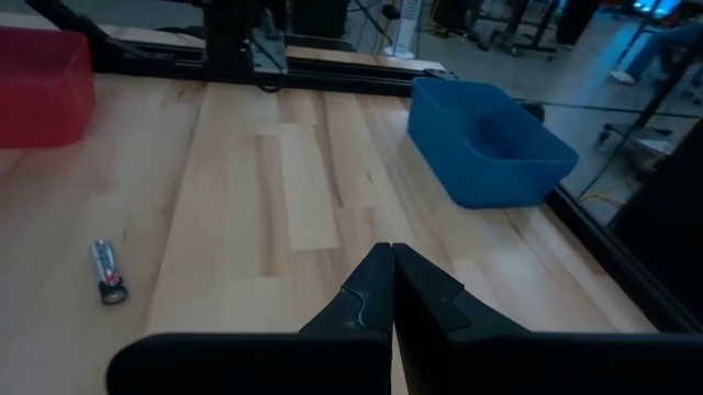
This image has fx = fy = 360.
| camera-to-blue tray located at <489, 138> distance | 48.4cm |
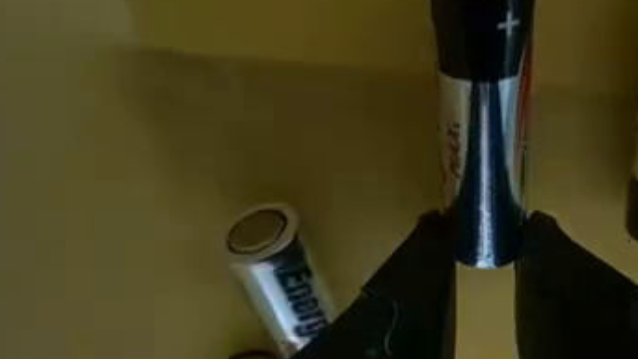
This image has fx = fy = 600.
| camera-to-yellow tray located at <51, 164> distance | 10.0cm |
